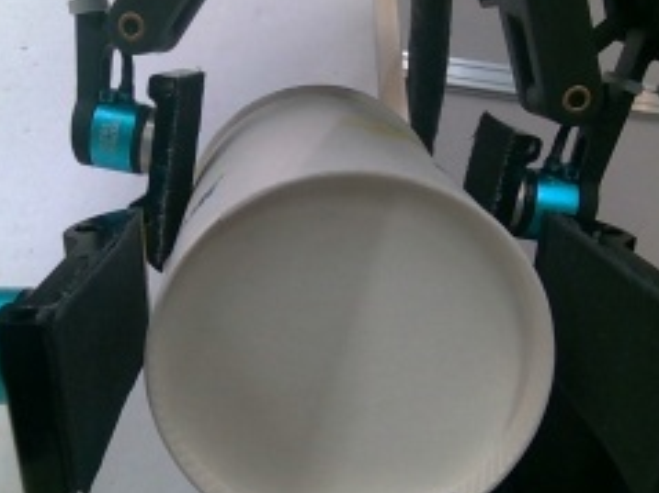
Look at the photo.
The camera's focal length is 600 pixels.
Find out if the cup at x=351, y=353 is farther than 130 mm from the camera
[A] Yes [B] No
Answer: B
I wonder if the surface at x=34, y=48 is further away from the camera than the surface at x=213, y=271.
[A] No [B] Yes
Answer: B
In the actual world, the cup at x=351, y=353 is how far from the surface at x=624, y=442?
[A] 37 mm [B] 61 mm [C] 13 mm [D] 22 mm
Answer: A
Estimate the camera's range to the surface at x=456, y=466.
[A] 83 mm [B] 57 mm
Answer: A
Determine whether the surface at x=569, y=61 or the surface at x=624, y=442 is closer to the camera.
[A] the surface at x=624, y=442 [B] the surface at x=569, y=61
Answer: A
